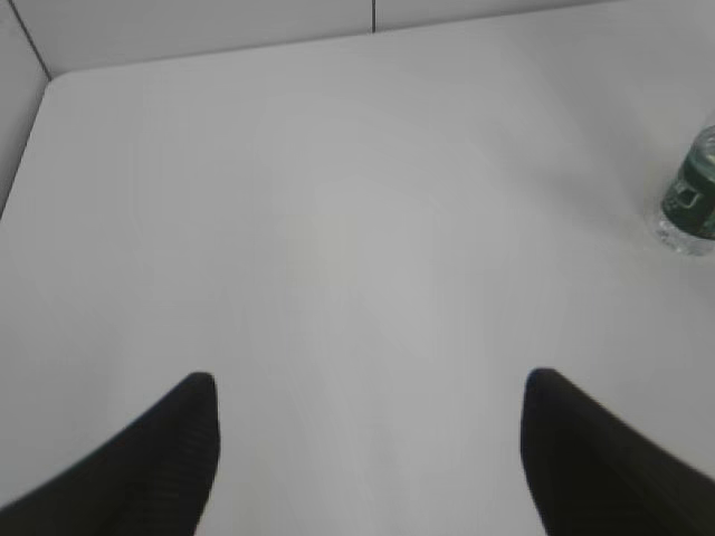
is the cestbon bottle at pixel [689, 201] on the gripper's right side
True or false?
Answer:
True
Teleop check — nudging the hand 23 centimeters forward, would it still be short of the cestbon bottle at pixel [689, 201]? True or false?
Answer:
True
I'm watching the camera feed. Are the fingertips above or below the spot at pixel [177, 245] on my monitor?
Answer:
Below
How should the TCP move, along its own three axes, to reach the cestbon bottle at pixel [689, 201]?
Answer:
Right by 23.6 centimeters, down by 3.4 centimeters, forward by 29.1 centimeters
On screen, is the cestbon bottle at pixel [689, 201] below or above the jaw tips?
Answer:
Above
